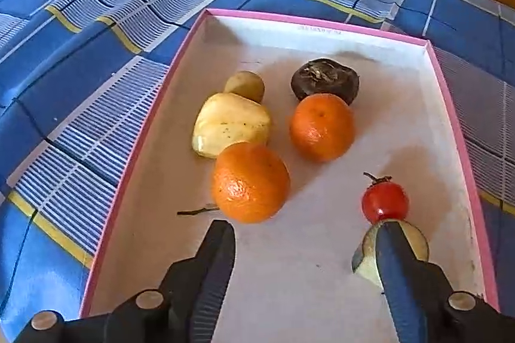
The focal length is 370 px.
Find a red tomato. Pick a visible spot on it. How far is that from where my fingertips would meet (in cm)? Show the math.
Where the fingertips would meet: pixel (303, 228), depth ≈ 13.1 cm
Red tomato: pixel (385, 202), depth ≈ 18.8 cm
Forward = object depth - fingertip depth = 18.8 - 13.1 = 5.7 cm
Right of the fingertips ≈ 4.3 cm
Down from the fingertips ≈ 0.2 cm
Total distance = √(forward² + right² + down²) = √(5.7² + 4.3² + 0.2²) = 7.1 cm
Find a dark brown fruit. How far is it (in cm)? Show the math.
Pixel: (326, 79)
Edges: (291, 77), (359, 83)
Size in pixels = √((359 - 291)² + (83 - 77)²) = 68 px
Actual size ≈ 4.6 cm
Depth = focal length × actual size / size in pixels = 370 × 4.6 / 68 = 25.0 cm
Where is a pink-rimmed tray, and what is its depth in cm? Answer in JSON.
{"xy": [416, 115], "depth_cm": 26.2}
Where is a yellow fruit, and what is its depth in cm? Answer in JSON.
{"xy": [230, 124], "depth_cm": 20.4}
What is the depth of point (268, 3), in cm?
34.2
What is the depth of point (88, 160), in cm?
20.1
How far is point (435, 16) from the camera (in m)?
0.375
